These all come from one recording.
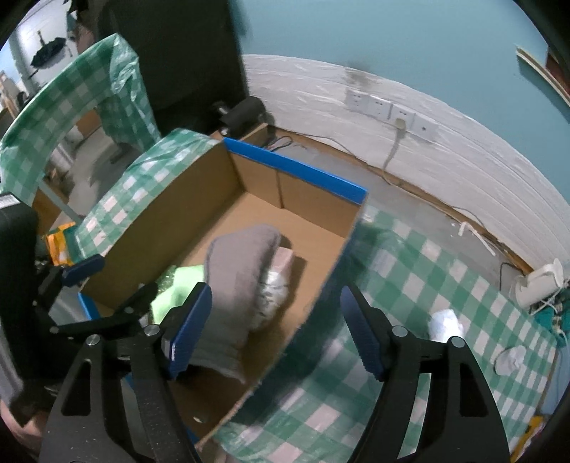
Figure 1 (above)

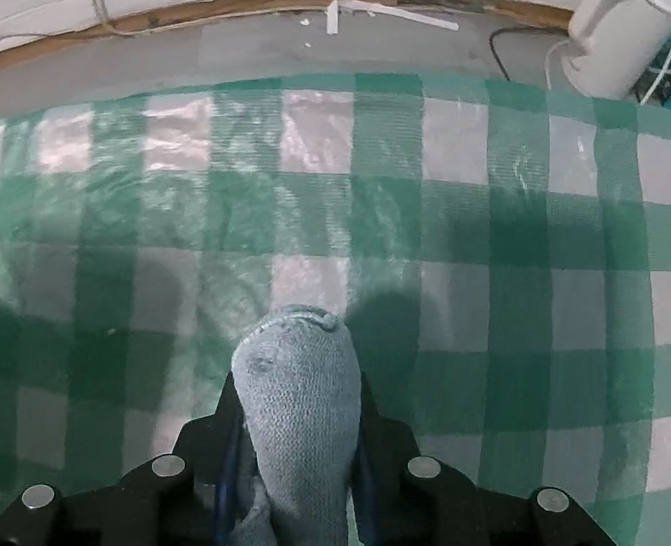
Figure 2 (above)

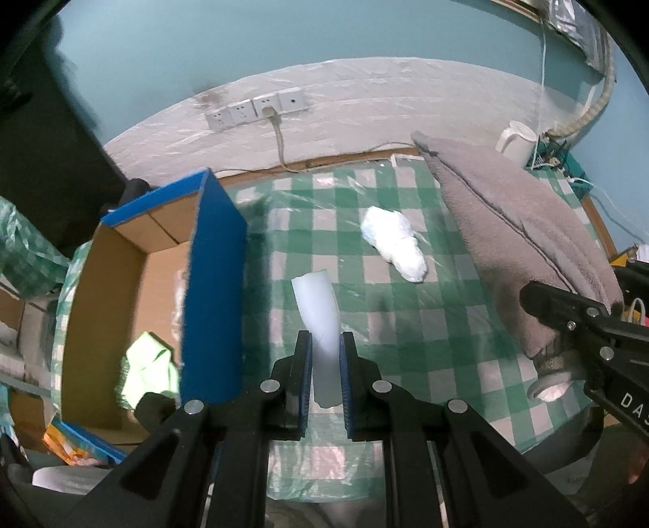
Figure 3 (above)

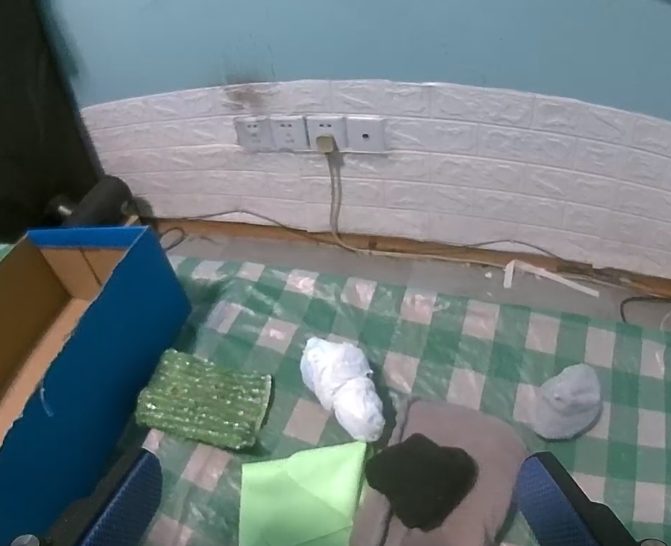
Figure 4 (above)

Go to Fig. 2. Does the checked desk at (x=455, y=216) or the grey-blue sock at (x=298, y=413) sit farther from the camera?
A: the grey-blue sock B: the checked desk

B

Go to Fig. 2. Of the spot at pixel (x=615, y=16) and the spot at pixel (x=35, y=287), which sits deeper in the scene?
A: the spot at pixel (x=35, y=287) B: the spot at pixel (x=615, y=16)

B

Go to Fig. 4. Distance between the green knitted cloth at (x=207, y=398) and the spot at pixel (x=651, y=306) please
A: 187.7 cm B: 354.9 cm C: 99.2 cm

C

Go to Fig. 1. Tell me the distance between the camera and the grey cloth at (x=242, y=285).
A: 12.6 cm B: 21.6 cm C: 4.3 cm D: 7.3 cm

B

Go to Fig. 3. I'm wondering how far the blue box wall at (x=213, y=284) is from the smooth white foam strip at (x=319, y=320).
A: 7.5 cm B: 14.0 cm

B

